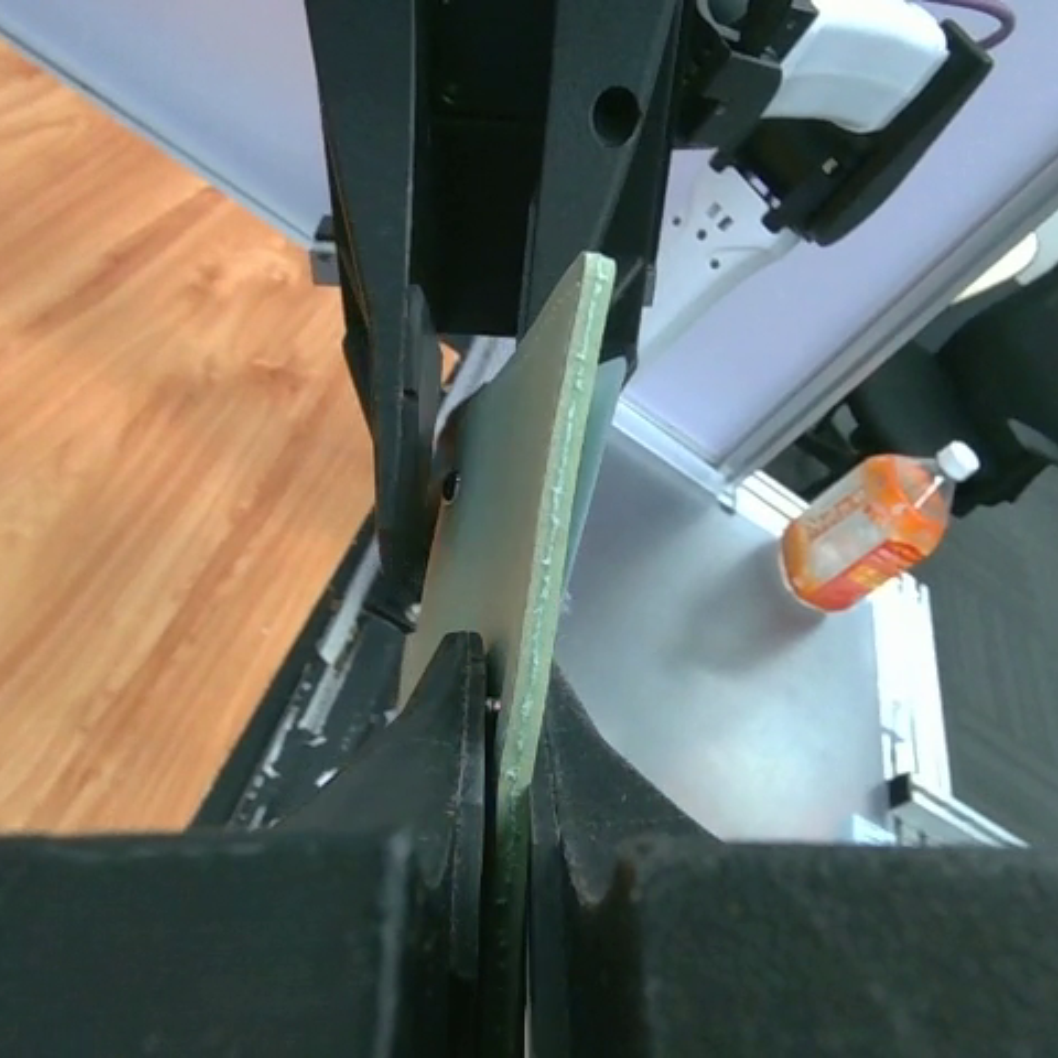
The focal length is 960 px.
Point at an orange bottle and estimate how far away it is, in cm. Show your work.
Location: (871, 527)
Edge pixels: (788, 580), (975, 455)
Apparent span = √((975 - 788)² + (580 - 455)²) = 225 px
True span ≈ 20.3 cm
Depth = focal length · true span / apparent span = 960 · 20.3 / 225 = 86.6 cm
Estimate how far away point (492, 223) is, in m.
0.195
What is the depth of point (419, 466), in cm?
16.5
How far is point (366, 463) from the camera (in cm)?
72.8
